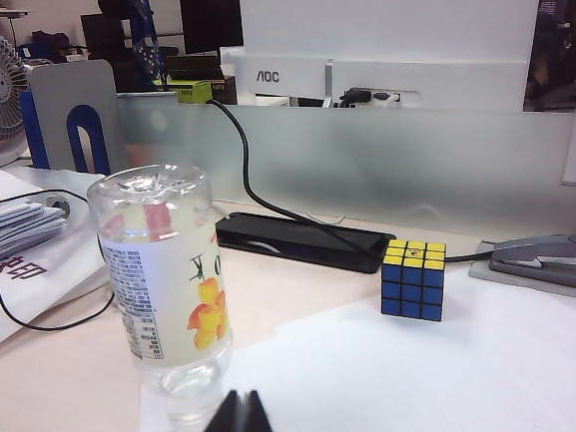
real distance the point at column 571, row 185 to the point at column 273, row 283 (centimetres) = 36.4
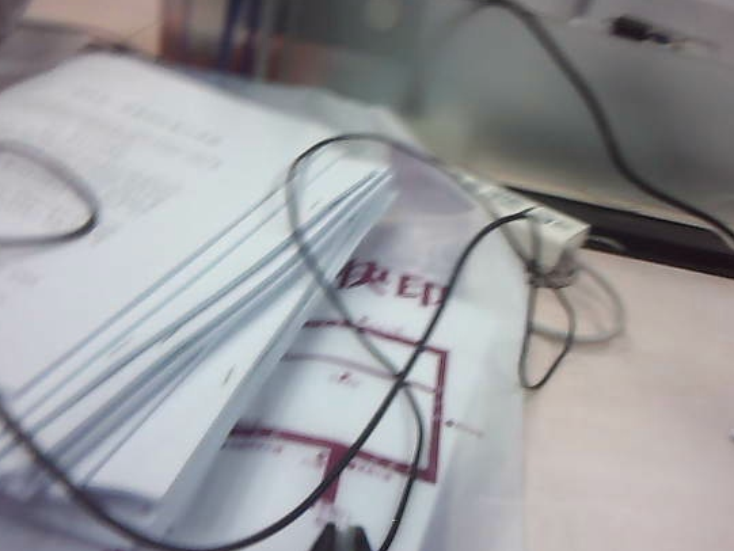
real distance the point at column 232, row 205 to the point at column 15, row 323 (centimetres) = 13.0
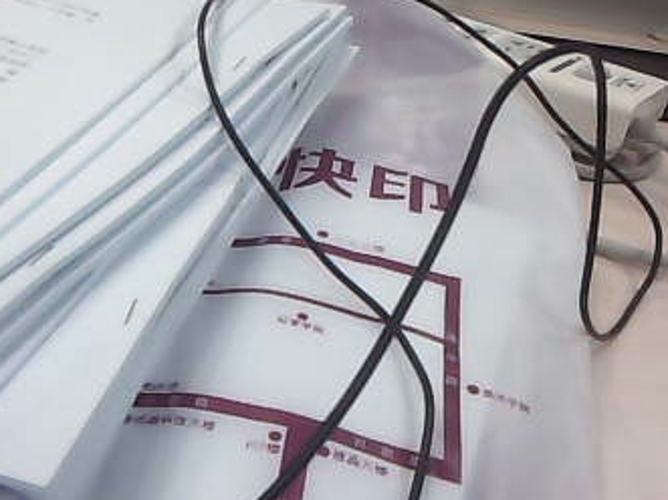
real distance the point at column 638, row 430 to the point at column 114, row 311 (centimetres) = 19.8
